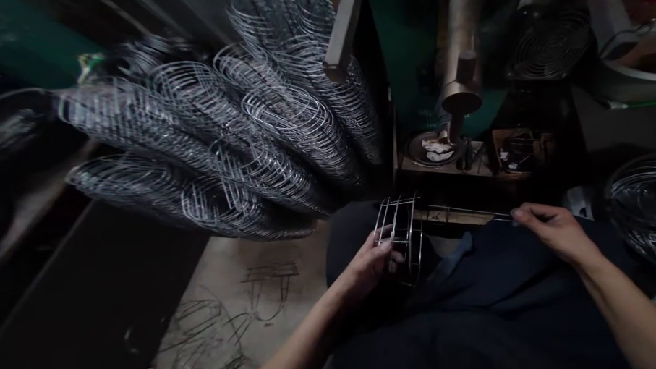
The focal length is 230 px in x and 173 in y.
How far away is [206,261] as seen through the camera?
1.323 meters

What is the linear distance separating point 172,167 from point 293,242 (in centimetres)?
58.7

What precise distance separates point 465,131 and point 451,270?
25.84 inches

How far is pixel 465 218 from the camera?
734mm

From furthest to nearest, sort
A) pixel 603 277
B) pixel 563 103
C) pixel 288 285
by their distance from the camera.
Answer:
pixel 288 285 > pixel 563 103 > pixel 603 277

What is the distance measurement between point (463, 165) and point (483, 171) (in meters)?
0.076

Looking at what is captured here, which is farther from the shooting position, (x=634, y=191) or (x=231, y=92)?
(x=231, y=92)

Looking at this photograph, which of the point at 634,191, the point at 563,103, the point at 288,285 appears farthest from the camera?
the point at 288,285

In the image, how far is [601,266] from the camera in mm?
191

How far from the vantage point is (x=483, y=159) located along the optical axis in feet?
2.374

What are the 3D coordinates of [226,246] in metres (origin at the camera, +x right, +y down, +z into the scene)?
(-0.439, 0.383, 1.279)

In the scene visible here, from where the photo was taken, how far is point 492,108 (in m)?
0.607

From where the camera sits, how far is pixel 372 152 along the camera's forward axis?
918mm

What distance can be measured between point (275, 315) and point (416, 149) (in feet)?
3.363

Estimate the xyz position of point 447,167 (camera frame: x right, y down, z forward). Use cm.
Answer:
(44.7, -8.4, 77.6)

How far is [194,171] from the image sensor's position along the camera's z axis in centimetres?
89.2

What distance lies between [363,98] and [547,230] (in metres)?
0.578

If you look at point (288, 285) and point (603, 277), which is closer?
point (603, 277)

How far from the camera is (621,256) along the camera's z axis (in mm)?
339

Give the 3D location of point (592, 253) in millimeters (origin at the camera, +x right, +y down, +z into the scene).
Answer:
(323, 118, 198)

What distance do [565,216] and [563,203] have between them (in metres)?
0.552

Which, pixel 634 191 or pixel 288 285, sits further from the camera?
pixel 288 285

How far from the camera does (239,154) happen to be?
0.733 meters
